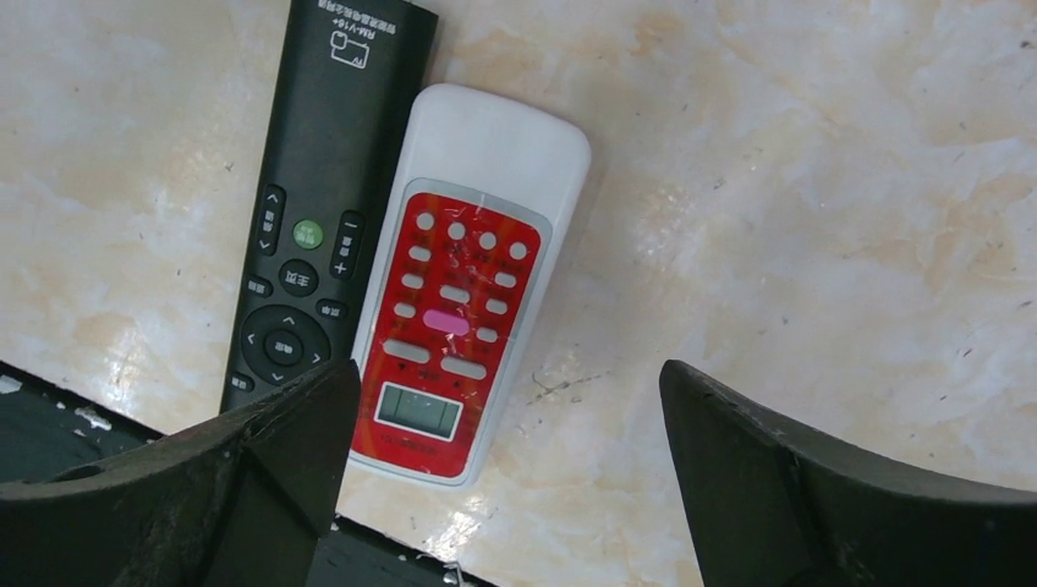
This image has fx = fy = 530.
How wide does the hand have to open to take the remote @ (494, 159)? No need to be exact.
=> My estimate is 2 inches.
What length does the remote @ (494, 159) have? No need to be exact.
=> My estimate is 5 inches.
